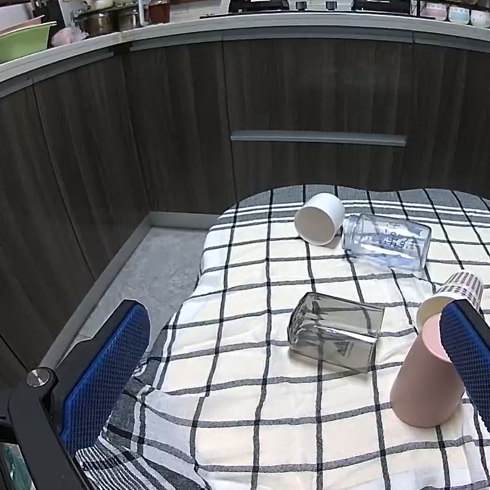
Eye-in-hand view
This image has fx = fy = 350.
Pushing the pink cup at (428, 389) rightward: does that bring it nearer the image centre? No.
With left and right reversed by mistake, which of the pink cup at (428, 389) or the white cup at (319, 220) would be picked as 'the one on the left'? The pink cup.
If the image centre were the origin and the x-axis pointed left, would the white cup at (319, 220)'s x value be negative or positive? Negative.
